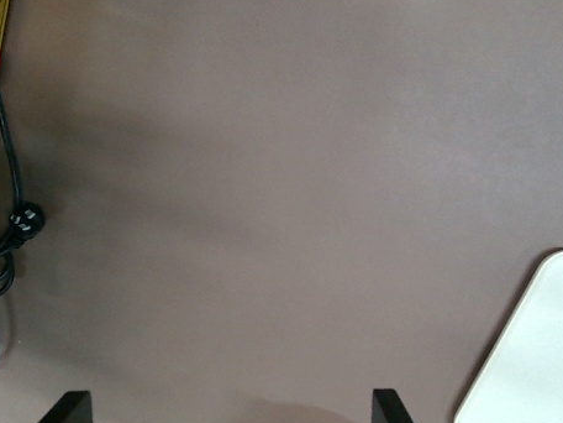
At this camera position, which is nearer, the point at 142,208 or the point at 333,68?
the point at 333,68

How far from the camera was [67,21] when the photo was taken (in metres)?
0.488

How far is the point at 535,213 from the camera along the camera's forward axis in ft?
1.609

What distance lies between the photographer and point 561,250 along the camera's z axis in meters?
0.493

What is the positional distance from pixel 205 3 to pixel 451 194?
12.36 inches

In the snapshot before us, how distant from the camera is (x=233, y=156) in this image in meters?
0.502

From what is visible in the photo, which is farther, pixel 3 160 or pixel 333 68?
pixel 3 160

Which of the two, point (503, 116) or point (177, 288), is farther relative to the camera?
point (177, 288)

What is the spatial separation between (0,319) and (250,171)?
0.345 meters

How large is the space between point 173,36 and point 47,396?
0.451 metres

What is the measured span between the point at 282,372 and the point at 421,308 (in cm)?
17.3

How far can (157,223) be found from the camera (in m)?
0.519

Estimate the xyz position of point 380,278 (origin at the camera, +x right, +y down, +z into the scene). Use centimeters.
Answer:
(10.7, 7.3, 51.4)

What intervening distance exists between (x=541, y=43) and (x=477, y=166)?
13.0 centimetres

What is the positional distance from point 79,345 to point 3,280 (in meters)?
0.113

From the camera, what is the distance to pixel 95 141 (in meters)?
0.507

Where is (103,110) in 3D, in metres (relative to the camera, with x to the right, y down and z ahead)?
(-0.185, -0.104, 0.501)

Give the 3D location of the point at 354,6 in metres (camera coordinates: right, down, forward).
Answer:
(0.072, -0.199, 0.471)

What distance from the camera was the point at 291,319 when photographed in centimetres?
52.9

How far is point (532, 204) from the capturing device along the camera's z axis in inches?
19.27

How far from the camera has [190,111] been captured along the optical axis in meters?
0.497
